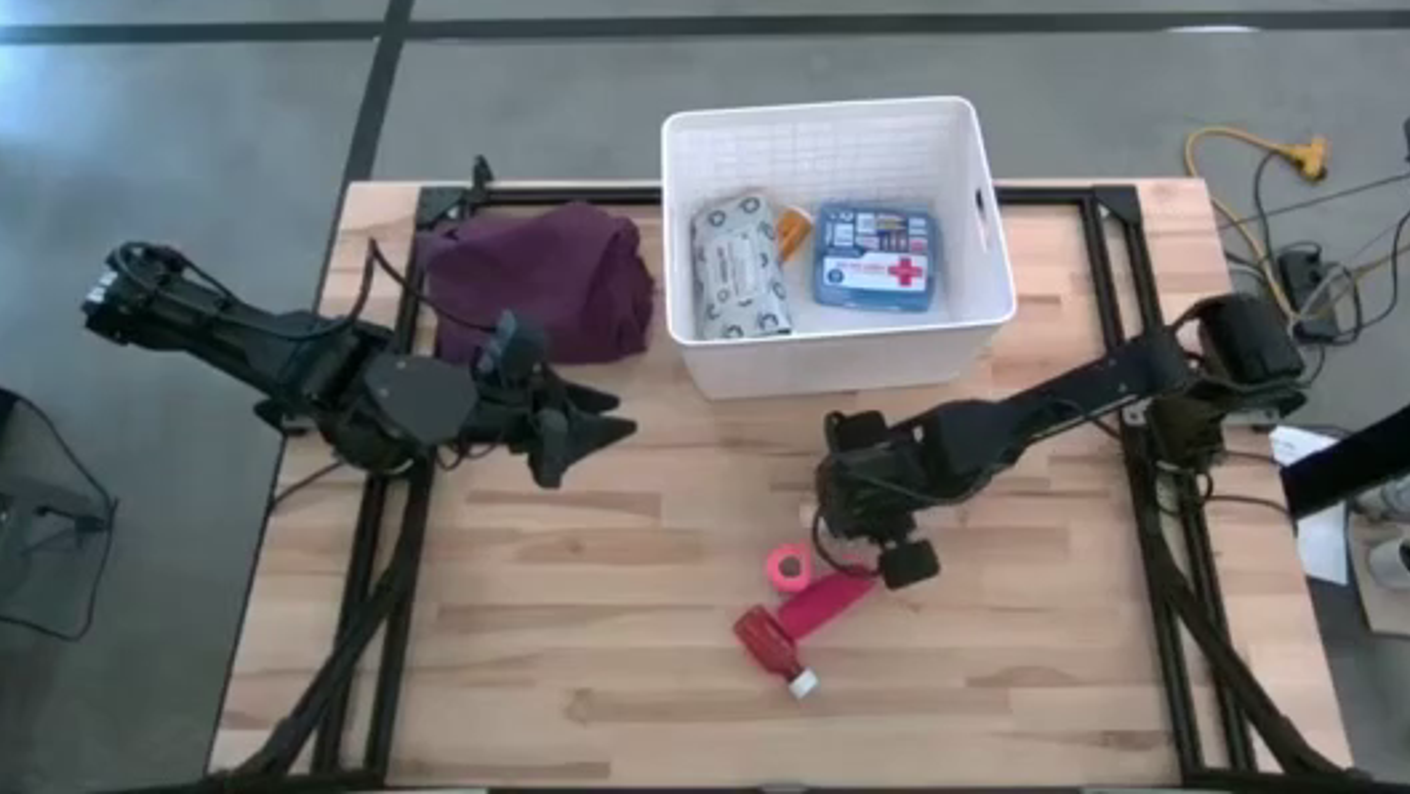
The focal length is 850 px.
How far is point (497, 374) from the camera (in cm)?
68.2
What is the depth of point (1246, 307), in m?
0.680
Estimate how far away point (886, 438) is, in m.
0.926
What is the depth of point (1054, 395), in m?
0.710
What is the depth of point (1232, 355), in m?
0.680
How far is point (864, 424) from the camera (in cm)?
92.5
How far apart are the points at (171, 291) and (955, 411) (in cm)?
65.6
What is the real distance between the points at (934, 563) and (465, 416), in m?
0.494
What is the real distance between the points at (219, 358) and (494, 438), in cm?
31.6
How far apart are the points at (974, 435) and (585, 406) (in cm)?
34.9
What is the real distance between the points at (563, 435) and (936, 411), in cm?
33.0
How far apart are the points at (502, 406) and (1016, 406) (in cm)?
43.1
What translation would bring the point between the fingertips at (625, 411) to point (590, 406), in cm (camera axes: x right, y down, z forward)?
-3.4, -0.3, 1.2
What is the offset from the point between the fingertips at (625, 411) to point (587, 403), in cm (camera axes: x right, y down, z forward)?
-3.6, -0.6, 1.1
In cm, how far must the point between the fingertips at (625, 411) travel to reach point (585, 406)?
4.0
